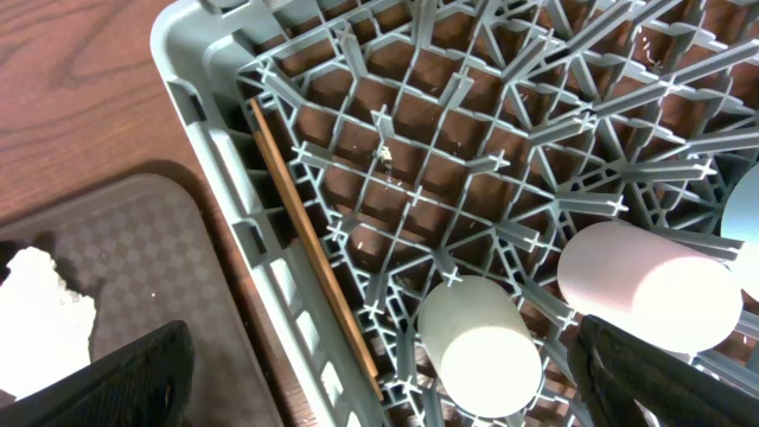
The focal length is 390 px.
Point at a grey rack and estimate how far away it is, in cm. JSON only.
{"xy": [629, 166], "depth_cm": 29.0}
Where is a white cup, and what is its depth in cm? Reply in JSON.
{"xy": [472, 330], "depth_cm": 22.1}
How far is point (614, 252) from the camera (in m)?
0.25
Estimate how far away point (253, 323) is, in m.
0.34
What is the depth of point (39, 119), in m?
0.34
